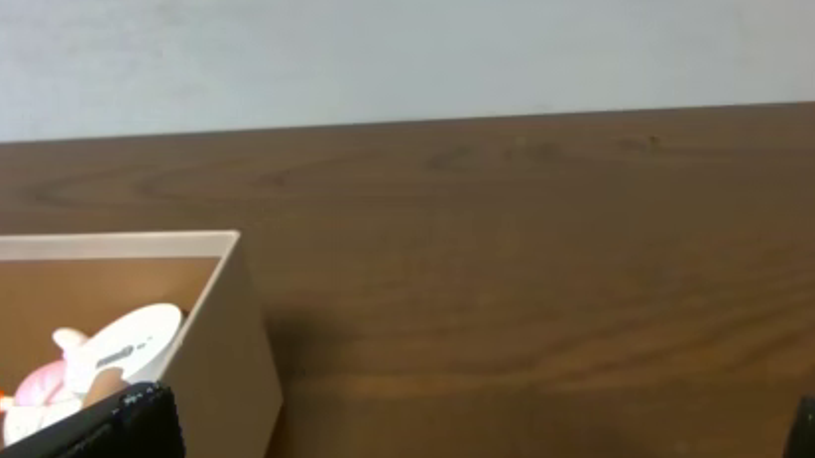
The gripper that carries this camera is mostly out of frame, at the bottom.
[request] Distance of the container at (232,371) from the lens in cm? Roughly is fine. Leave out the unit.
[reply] 26
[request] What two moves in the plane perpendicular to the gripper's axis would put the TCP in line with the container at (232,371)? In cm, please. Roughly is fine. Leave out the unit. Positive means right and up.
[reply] [-10, -10]
